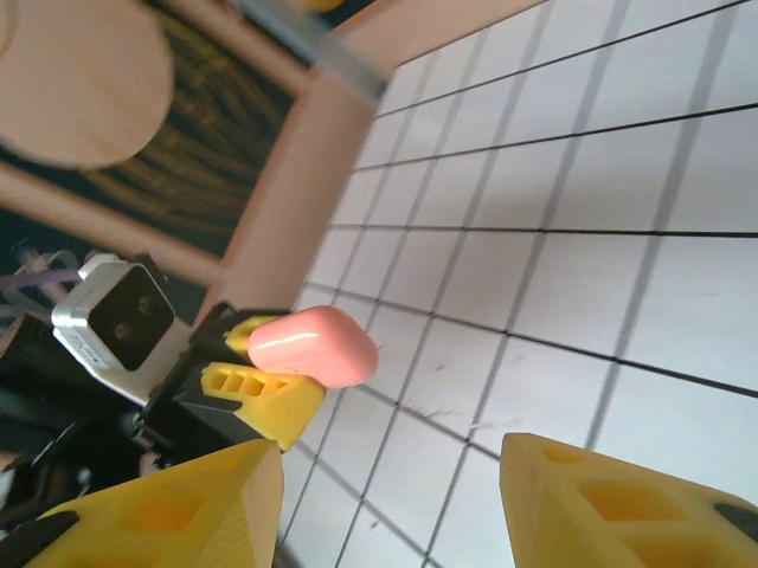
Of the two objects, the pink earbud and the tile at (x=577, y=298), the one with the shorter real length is the pink earbud.
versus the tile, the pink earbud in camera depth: closer
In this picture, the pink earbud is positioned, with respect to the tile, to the left.
